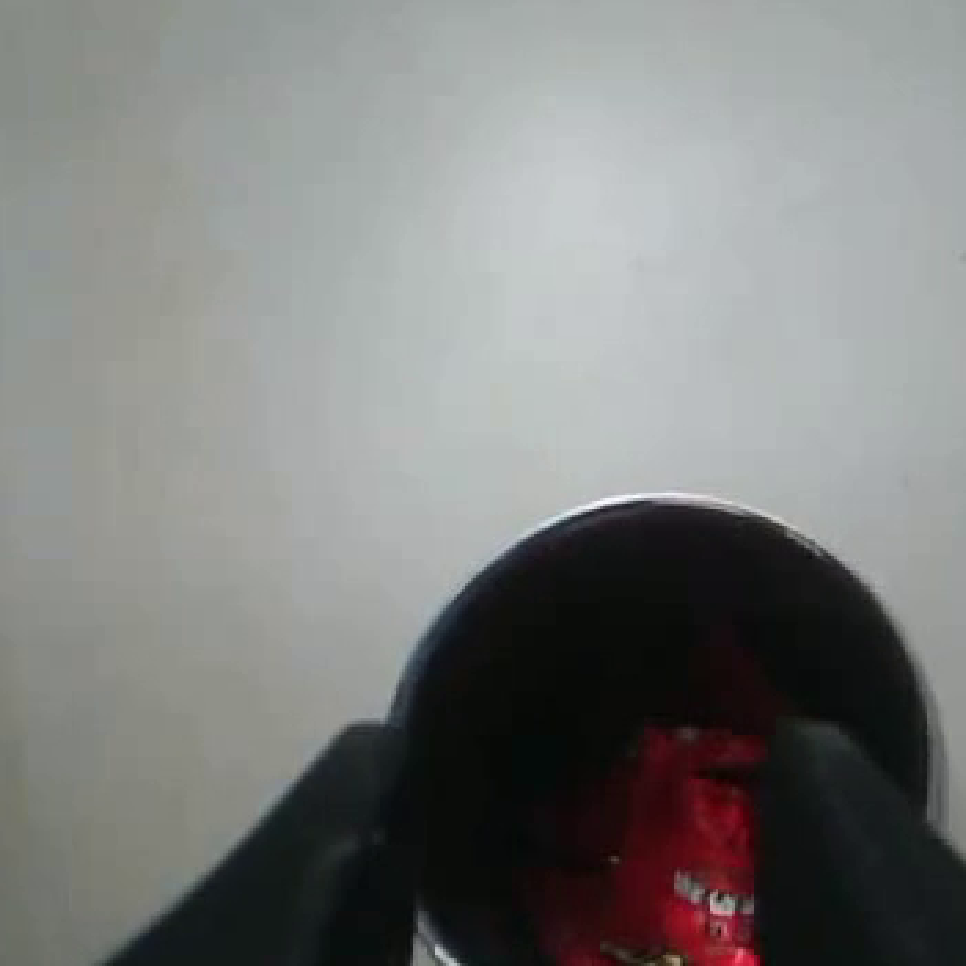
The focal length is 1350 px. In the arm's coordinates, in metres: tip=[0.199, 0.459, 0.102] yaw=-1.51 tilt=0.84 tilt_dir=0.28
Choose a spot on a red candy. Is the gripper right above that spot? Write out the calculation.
Red candy: pixel (670, 915)
Where the gripper would land: (700, 919)
Error right in the picture ≈ -0.004 m
Error up in the picture ≈ 0.001 m
Picture right, in the arm's axes = (cos(yaw), sin(yaw)) = (cos(-1.51), sin(-1.51)) = (0.061, -0.998)
Picture up, in the arm's axes = (-sin(yaw), cos(yaw)) = (0.998, 0.061)
Move = error right * picture right + error up * picture up = -0.004 * (0.061, -0.998) + 0.001 * (0.998, 0.061) = (0.001, 0.004) m
Target = tip + move = (0.199, 0.459) + (0.001, 0.004) = (0.200, 0.463) m
Length of the move = sqrt(0.001^2 + 0.004^2) = 0.004 m
Lined up (within 0.02 m)? 0.004 < 0.02, so yes
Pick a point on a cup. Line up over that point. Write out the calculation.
Cup: pixel (656, 516)
Where the gripper would land: (700, 919)
Error right in the picture ≈ 0.000 m
Error up in the picture ≈ 0.047 m
Picture right, in the arm's axes = (cos(yaw), sin(yaw)) = (cos(-1.51), sin(-1.51)) = (0.061, -0.998)
Picture up, in the arm's axes = (-sin(yaw), cos(yaw)) = (0.998, 0.061)
Move = error right * picture right + error up * picture up = 0.000 * (0.061, -0.998) + 0.047 * (0.998, 0.061) = (0.047, 0.003) m
Target = tip + move = (0.199, 0.459) + (0.047, 0.003) = (0.246, 0.462) m
Length of the move = sqrt(0.047^2 + 0.003^2) = 0.047 m
Lined up already (within 0.02 m)? 0.047 >= 0.02, so no
